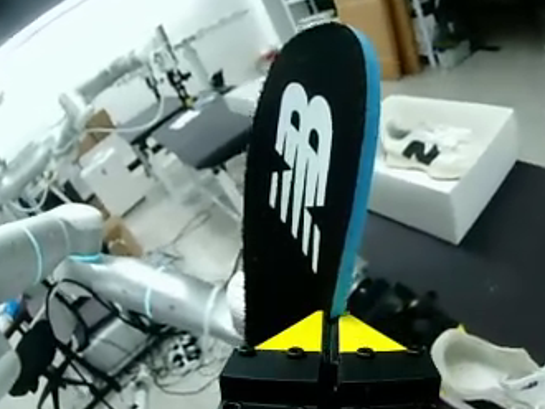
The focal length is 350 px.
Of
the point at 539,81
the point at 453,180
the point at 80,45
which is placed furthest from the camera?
the point at 80,45

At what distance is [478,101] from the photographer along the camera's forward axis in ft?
7.77

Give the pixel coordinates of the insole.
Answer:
(306, 198)

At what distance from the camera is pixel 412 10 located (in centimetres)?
304.0

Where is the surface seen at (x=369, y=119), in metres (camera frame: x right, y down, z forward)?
(0.028, -0.026, 0.100)

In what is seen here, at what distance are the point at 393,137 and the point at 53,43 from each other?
464.7cm

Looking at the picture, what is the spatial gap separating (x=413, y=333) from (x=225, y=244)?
206.9cm

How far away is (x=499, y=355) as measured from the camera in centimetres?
35.1

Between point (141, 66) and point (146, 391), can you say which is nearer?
point (141, 66)

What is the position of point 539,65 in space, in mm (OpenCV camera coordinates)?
(2401, -1295, 2335)

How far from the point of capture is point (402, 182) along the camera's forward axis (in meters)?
0.63

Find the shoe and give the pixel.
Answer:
(521,394)

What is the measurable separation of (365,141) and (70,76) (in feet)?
16.14

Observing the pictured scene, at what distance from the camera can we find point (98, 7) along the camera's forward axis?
3719 mm

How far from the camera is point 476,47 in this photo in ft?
10.24

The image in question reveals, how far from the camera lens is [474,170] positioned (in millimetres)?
558

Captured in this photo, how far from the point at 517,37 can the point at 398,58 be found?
1550 mm

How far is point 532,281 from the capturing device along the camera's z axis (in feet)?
1.53

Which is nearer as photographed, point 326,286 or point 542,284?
point 326,286
